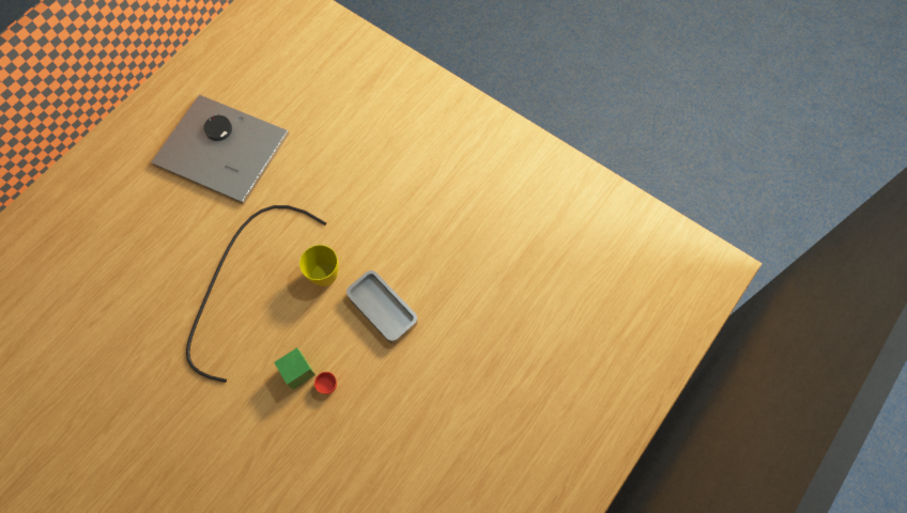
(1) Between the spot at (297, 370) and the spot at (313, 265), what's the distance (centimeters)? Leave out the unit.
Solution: 19.8
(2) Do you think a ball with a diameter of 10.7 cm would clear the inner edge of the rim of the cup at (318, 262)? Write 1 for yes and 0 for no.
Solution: 0
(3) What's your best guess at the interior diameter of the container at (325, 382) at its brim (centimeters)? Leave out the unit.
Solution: 3.4
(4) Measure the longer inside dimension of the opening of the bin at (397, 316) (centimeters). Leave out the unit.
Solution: 11.5
